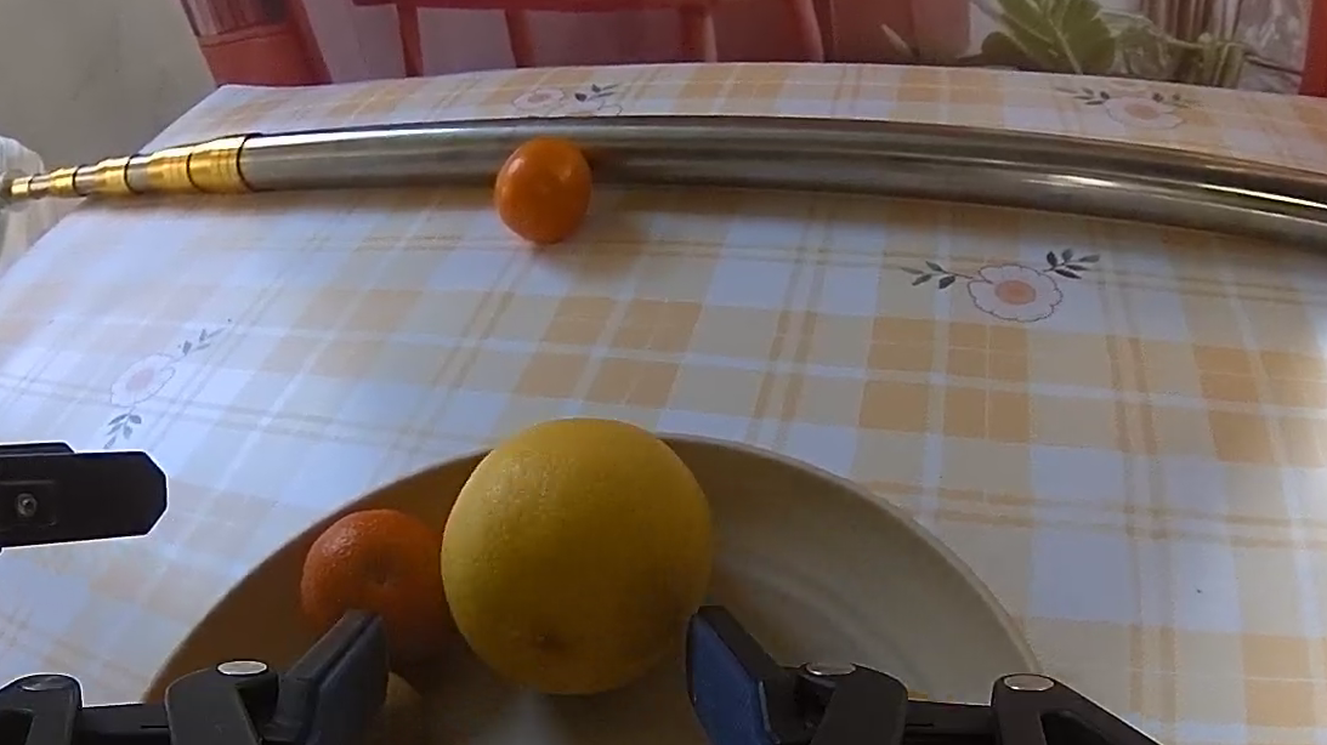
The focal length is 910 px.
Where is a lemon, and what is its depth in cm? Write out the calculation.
Position in the image: (580, 532)
Edges: (577, 419), (577, 693)
Apparent size = 693 - 419 = 274 px
Real size ≈ 4.5 cm
Distance from the camera = focal length * real size / apparent size = 910 * 4.5 / 274 = 14.9 cm
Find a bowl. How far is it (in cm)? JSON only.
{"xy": [831, 575], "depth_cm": 18.9}
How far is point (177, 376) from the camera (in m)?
0.34
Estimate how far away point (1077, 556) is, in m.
0.19
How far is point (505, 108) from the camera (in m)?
0.44
